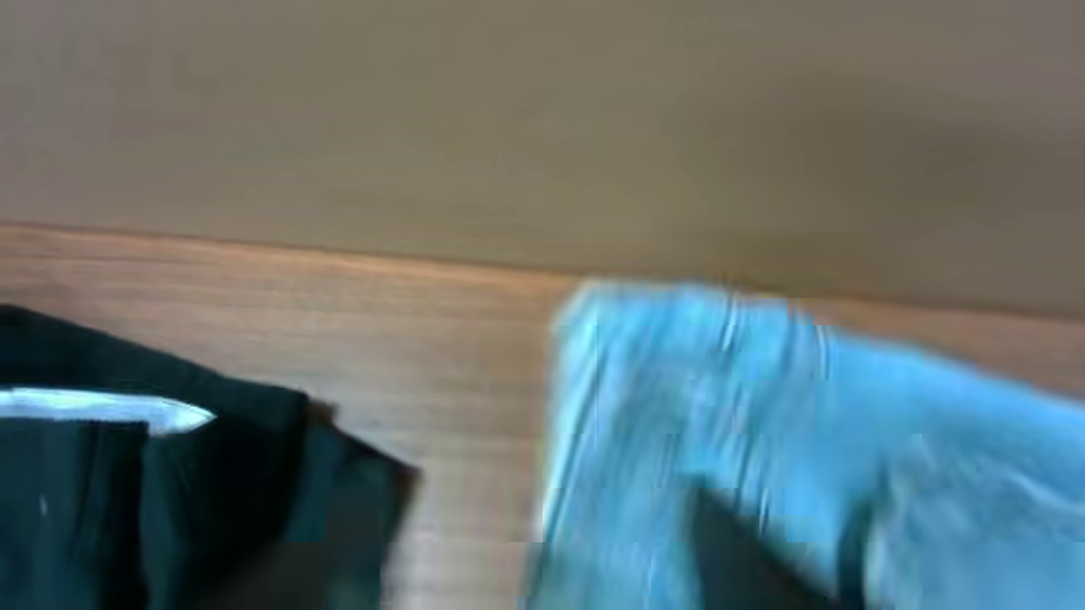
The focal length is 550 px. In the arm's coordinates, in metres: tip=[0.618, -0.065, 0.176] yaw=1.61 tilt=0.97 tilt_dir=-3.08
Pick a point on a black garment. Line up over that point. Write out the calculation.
Black garment: at (166, 522)
Going straight down, the gripper lands at: (556, 572)
Gap right in the image ≈ -0.154 m
Gap up in the image ≈ 0.013 m
Image right, in the arm's axes = (cos(yaw), sin(yaw)) = (cos(1.61), sin(1.61)) = (-0.039, 0.999)
Image up, in the arm's axes = (-sin(yaw), cos(yaw)) = (-0.999, -0.039)
Move = gap right · image right + gap up · image up = -0.154 · (-0.039, 0.999) + 0.013 · (-0.999, -0.039) = (-0.007, -0.154) m
New position = tip + move = (0.618, -0.065) + (-0.007, -0.154) = (0.611, -0.219) m
Length of the move = √((-0.007)² + (-0.154)²) = 0.154 m
Lined up before the move (within 0.02 m)? 0.154 ≥ 0.02, so no
